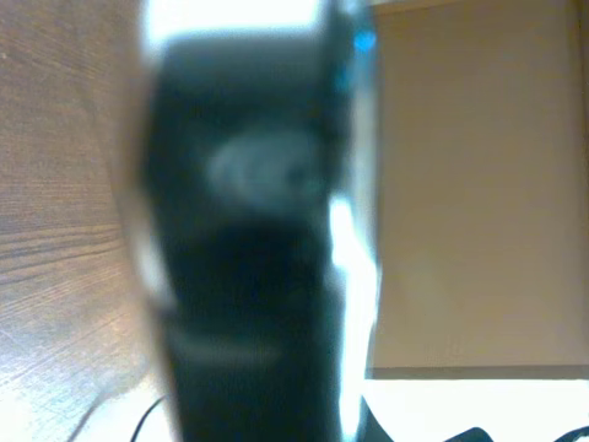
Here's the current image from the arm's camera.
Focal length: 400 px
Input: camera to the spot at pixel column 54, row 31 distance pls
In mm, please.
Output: It's 368 millimetres away.
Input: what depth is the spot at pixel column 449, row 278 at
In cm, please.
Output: 87.3 centimetres, roughly.
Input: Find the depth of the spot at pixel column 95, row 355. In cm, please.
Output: It's roughly 38.1 centimetres from the lens.
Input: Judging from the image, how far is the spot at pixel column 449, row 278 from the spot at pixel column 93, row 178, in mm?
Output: 740 millimetres or so.
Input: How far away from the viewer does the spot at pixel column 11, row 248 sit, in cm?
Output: Around 30.0 centimetres.
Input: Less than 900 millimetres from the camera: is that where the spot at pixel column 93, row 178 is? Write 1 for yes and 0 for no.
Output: 1
